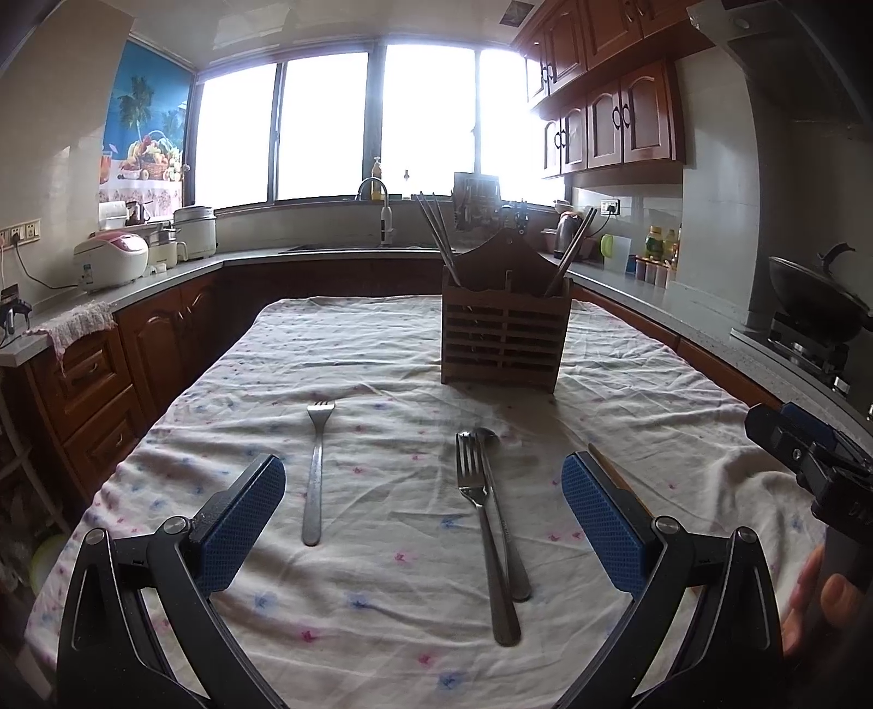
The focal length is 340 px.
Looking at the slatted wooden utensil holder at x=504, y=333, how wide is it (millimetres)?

roughly 144 millimetres

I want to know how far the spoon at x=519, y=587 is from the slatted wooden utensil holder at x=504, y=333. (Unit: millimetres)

That's roughly 270 millimetres.

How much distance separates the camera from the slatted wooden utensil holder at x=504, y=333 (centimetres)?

It's about 37.2 centimetres away.

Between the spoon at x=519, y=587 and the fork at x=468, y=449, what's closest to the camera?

The nearer one is the spoon.

